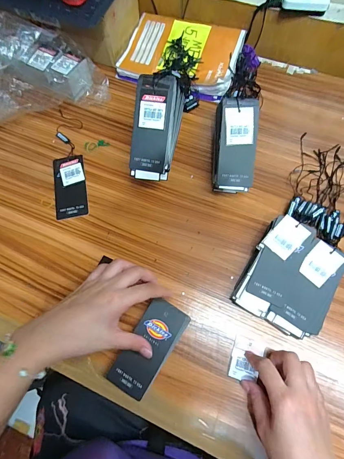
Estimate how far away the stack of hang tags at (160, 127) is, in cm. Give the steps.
Edge pixels: (162, 77), (151, 181)
Physical span ≈ 15.1 cm
Span in the image = √((162 − 151)² + (181 − 77)²) = 105 px
Focal length ≈ 280 px
Depth = focal length × physical span / span in the image = 280 × 15.1 / 105 = 40.3 cm
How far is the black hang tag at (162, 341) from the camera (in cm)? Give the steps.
Edge pixels: (174, 306), (121, 391)
Physical span ≈ 12.3 cm
Span in the image = √((174 − 121)² + (391 − 306)²) = 100 px
Depth = focal length × physical span / span in the image = 280 × 12.3 / 100 = 34.4 cm
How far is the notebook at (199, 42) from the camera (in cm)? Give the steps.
Edge pixels: (128, 42), (234, 69)
Physical span ≈ 20.0 cm
Span in the image = √((234 − 128)² + (69 − 42)²) = 109 px
Depth = focal length × physical span / span in the image = 280 × 20.0 / 109 = 51.4 cm
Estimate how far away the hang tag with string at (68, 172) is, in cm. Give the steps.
Edge pixels: (66, 123), (72, 218)
Physical span ≈ 15.2 cm
Span in the image = √((72 − 66)² + (218 − 123)²) = 95 px
Depth = focal length × physical span / span in the image = 280 × 15.2 / 95 = 44.8 cm
